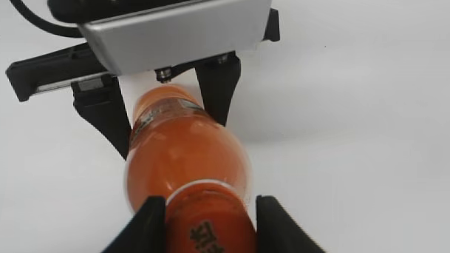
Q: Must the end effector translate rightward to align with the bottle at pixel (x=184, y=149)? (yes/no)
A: No
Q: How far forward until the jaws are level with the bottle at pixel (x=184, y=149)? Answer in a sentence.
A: Moving straight along its axis, the tool tip reaches the level of the bottle at pixel (x=184, y=149) after 0.028 meters.
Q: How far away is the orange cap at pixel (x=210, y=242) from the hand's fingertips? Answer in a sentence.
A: The gap between the jaw tips and the orange cap at pixel (x=210, y=242) is about 0.016 meters.
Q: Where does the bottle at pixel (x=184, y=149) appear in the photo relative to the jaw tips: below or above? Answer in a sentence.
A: The bottle at pixel (x=184, y=149) appears above the jaw tips in the photo.
